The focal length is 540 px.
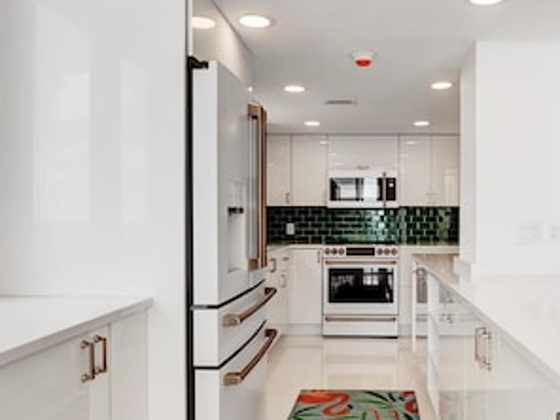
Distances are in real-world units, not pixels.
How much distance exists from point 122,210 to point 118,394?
25.0 inches

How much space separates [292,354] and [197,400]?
9.12ft

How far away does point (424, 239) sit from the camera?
594 centimetres

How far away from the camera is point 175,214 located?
2023 mm

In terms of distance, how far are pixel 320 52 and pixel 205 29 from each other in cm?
85

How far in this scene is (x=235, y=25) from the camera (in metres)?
2.59

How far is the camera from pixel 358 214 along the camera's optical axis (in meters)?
6.00

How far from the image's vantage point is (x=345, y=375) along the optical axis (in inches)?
157

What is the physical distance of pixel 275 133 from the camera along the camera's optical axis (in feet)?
19.1

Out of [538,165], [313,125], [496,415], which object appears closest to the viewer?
[496,415]

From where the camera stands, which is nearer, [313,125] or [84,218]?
[84,218]

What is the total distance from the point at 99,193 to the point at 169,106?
405mm

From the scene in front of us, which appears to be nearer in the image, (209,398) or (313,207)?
(209,398)

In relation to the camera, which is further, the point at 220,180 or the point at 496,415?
the point at 220,180

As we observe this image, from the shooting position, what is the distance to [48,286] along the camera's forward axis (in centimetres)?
211

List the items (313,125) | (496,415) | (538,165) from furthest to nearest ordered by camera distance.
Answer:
(313,125), (538,165), (496,415)

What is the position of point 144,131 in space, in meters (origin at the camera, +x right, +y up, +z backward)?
(-0.47, 0.28, -2.05)

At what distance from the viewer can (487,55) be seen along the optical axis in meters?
2.61

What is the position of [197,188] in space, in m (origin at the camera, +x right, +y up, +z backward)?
(-0.28, 0.08, -2.04)

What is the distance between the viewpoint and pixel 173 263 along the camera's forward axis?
202cm

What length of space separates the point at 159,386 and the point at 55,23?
1.37 metres

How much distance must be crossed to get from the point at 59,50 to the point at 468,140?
6.37ft

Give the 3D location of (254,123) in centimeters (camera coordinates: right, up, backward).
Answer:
(-10, 39, -250)
